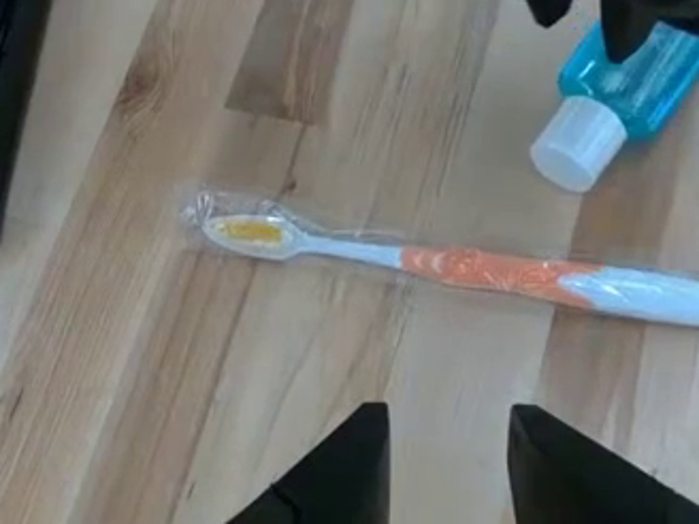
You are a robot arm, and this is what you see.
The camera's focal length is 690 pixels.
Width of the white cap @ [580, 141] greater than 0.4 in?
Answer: yes
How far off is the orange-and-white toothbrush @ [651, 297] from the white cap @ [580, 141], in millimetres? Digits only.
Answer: 52
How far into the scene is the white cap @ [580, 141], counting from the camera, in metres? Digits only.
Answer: 0.209
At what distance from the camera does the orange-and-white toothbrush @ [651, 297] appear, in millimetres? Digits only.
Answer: 202
